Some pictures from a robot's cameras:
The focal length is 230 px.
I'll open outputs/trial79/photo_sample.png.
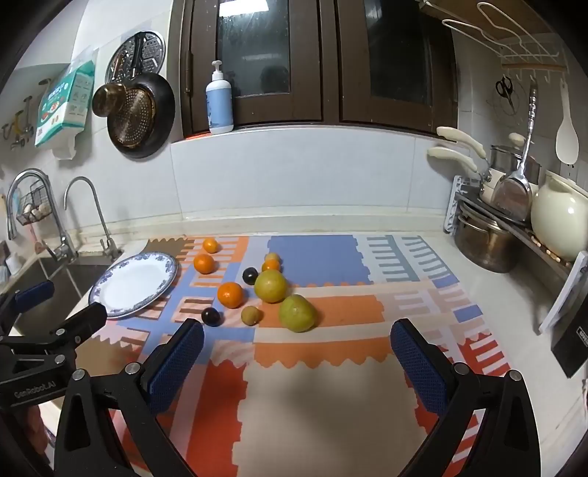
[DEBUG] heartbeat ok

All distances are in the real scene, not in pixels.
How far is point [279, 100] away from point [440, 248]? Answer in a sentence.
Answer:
I get 52.3 centimetres.
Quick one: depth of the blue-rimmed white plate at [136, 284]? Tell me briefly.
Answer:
About 36.7 centimetres.
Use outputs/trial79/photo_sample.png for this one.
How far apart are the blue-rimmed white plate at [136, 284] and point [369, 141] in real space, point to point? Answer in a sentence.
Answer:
The distance is about 58.3 centimetres.
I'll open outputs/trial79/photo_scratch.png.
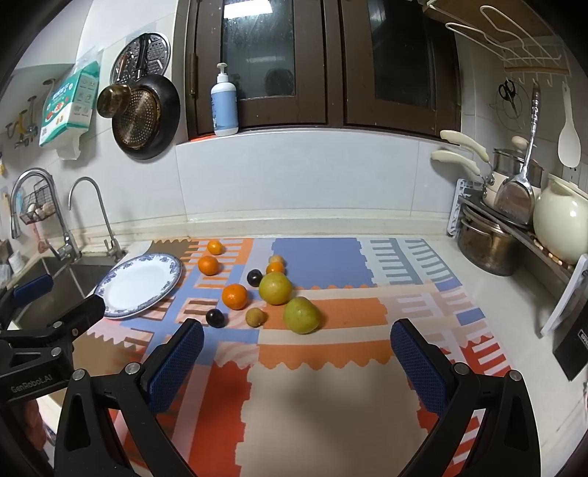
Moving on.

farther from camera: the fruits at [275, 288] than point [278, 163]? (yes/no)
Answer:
No.
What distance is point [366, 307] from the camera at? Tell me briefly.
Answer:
About 33.1 centimetres from the camera.
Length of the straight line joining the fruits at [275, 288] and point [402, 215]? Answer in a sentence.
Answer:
I get 39.8 centimetres.
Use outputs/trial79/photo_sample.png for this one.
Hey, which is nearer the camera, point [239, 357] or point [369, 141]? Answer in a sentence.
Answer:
Point [239, 357] is nearer.
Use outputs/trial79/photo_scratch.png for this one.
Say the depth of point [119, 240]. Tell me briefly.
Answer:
55.9 centimetres or so.
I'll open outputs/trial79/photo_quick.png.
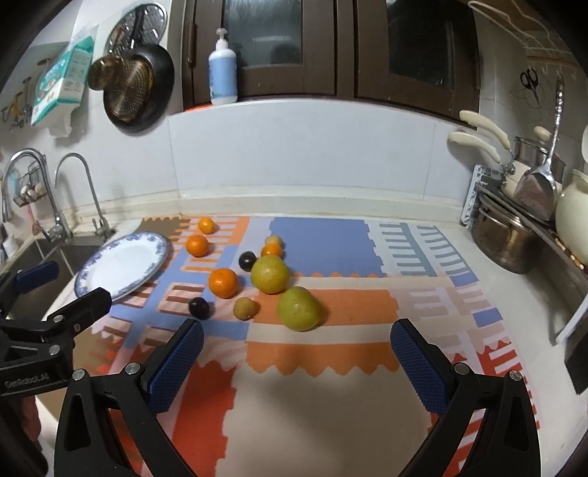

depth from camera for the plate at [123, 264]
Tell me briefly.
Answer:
Around 33.6 centimetres.
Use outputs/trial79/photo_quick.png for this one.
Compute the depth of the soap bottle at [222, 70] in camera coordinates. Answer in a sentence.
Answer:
That's 32.9 centimetres.
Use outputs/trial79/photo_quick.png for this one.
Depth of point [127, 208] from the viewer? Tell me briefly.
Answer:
Close to 49.3 centimetres.
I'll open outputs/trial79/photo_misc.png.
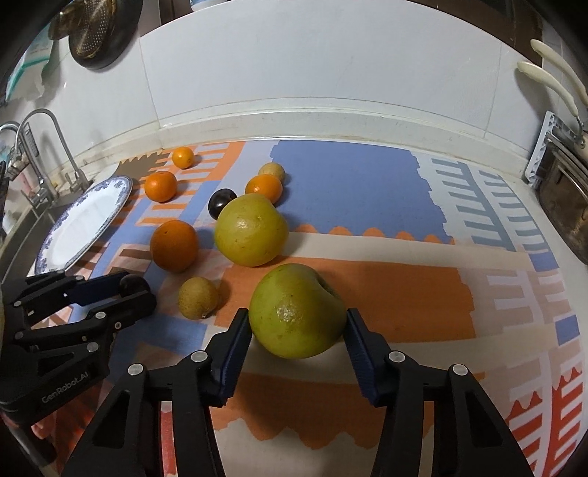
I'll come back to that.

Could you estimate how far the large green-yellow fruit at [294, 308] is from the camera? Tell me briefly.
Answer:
Looks like 9.3 centimetres.
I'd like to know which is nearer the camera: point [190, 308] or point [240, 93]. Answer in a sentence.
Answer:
The closer one is point [190, 308].
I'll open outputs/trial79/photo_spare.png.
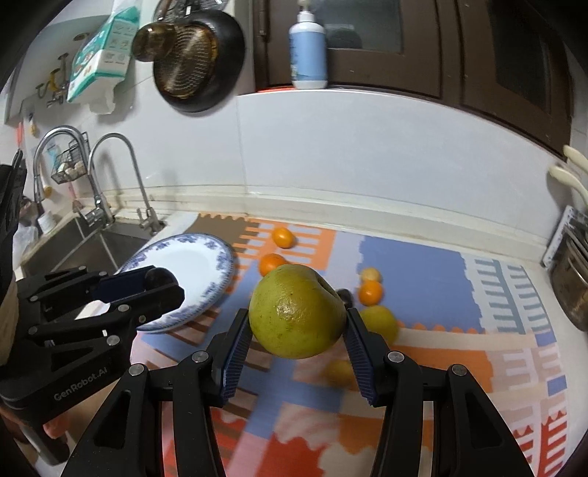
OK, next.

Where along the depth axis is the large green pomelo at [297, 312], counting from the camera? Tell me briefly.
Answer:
9.5 centimetres from the camera.
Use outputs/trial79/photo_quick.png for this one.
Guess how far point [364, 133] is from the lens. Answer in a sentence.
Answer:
It's about 40.0 centimetres away.
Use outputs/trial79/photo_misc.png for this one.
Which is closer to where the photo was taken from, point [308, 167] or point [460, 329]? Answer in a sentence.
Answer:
It looks like point [460, 329] is nearer.
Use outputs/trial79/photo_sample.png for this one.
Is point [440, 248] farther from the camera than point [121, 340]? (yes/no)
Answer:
Yes.
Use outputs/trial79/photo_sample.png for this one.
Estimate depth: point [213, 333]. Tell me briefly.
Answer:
Roughly 28.5 centimetres.
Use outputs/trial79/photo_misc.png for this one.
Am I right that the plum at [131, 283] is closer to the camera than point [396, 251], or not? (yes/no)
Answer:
Yes.
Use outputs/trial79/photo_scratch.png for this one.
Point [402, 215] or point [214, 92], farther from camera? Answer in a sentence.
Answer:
It's point [402, 215].
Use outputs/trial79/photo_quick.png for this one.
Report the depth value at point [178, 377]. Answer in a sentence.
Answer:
It's 7.4 centimetres away.
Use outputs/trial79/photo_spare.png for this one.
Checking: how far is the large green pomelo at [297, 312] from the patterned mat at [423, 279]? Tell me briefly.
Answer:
About 27.7 centimetres apart.
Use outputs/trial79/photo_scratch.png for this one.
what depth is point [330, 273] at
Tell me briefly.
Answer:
Around 40.9 centimetres.
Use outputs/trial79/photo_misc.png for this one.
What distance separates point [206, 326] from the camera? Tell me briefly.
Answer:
Roughly 13.4 centimetres.
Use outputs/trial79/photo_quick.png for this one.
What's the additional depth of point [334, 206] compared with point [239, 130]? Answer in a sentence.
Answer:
That's about 7.7 centimetres.
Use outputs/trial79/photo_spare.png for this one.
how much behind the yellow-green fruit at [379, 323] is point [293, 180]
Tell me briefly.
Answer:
By about 21.1 centimetres.
